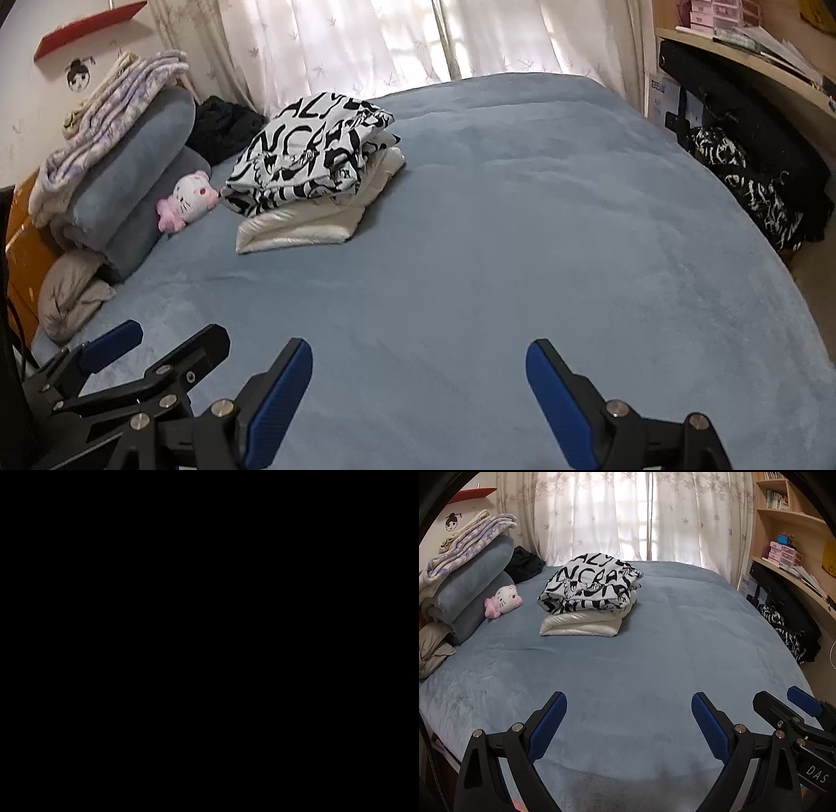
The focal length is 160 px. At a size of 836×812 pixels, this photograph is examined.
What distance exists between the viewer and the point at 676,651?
44.2 centimetres

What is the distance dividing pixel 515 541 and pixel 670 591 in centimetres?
160.4

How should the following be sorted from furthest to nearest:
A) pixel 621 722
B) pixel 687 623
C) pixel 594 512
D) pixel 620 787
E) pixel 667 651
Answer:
pixel 594 512 → pixel 687 623 → pixel 667 651 → pixel 621 722 → pixel 620 787

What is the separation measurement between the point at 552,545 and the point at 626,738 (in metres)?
1.62

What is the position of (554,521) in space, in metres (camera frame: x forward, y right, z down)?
(1.068, -0.668, -1.113)

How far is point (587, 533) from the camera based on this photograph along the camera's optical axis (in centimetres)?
118.9

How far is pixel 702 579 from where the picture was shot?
0.93m

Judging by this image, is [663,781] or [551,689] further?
[551,689]

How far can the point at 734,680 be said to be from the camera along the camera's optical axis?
1.170 feet

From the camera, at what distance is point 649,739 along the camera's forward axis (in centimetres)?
26.3

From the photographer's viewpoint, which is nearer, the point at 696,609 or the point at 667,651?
the point at 667,651

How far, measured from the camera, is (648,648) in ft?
1.50

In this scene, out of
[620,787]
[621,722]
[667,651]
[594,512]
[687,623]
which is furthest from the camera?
[594,512]

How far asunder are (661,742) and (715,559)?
146.2 cm

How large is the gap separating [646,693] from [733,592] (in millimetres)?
878

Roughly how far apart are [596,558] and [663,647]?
434mm

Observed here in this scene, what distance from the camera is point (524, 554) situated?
41.66 inches

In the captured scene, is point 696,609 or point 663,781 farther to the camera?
point 696,609

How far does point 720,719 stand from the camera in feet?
0.25

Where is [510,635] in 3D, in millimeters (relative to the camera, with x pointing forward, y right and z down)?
(517, -457, -32)

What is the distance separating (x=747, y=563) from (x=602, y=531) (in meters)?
1.32

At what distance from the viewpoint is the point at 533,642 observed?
48.0 cm

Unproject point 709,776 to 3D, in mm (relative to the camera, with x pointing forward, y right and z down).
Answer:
(186, 151, 241)
